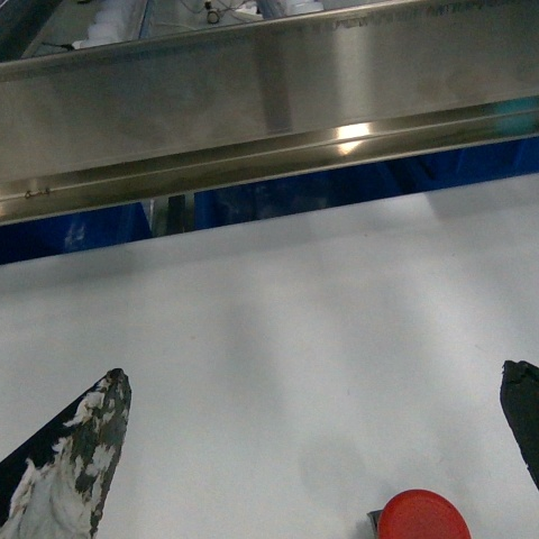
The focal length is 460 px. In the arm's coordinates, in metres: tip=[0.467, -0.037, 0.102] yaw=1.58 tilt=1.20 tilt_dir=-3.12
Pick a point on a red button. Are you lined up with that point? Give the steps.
Red button: pixel (418, 513)
Where the gripper would land, going straight down: (321, 530)
Gap right in the picture ≈ 0.040 m
Gap up in the picture ≈ -0.006 m, ignoring height (the point only appears above the landing spot because of the viewpoint)
Picture right, in the arm's axes = (cos(yaw), sin(yaw)) = (cos(1.58), sin(1.58)) = (-0.009, 1.000)
Picture up, in the arm's axes = (-sin(yaw), cos(yaw)) = (-1.000, -0.009)
Move = gap right × picture right + gap up × picture up = 0.040 × (-0.009, 1.000) + (-0.006) × (-1.000, -0.009) = (0.006, 0.040) m
New position = tip + move = (0.467, -0.037) + (0.006, 0.040) = (0.473, 0.003) m
Length of the move = √(0.006² + 0.040²) = 0.040 m
Lined up (within 0.02 m)? 0.040 ≥ 0.02, so no
